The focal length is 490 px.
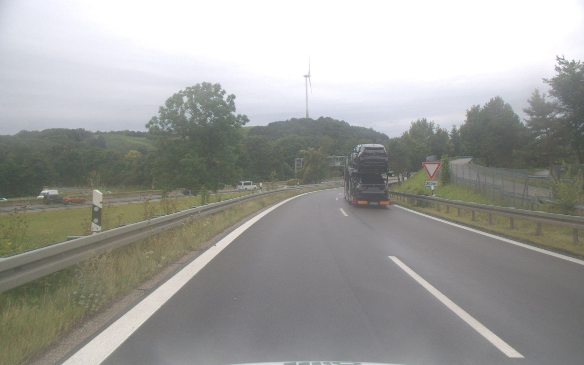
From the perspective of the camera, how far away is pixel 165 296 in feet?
21.3

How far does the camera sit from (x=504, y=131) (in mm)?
66913

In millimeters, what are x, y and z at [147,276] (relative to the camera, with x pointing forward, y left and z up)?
(7500, 2279, -1409)

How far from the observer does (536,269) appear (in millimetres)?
9098

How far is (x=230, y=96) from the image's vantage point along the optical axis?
5277 cm

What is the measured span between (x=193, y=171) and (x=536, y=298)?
45190 mm

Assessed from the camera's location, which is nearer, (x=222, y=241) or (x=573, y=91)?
(x=222, y=241)

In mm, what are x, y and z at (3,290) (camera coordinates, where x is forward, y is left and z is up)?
(4549, 2718, -978)

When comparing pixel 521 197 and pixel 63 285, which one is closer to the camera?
pixel 63 285

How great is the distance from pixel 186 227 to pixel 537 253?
8.44 m

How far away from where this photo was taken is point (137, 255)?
855 centimetres

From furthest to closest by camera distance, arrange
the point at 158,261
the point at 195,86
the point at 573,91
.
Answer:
the point at 195,86, the point at 573,91, the point at 158,261

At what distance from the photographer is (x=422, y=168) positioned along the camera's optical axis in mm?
30340

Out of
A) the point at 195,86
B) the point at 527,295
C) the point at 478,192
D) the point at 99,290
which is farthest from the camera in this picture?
the point at 195,86

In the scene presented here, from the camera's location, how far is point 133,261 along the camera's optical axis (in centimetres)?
813

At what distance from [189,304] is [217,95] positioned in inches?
1924

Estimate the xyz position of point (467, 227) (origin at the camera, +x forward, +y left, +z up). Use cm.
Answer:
(1798, -624, -165)

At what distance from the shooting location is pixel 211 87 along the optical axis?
52859 millimetres

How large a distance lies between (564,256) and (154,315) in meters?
9.30

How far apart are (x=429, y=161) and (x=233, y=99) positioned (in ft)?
91.2

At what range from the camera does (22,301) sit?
18.0 feet

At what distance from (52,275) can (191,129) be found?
4550 centimetres

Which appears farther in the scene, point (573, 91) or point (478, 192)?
point (573, 91)
